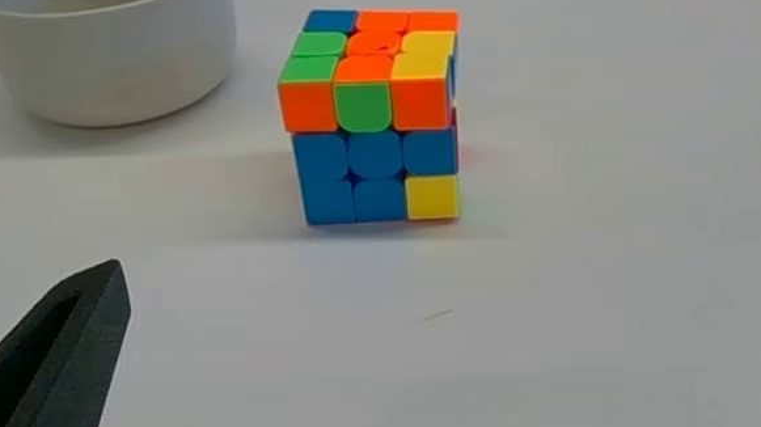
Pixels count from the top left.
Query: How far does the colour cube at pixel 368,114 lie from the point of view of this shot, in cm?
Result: about 28.4 cm
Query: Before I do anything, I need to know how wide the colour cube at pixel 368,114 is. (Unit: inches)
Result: about 2.3 in
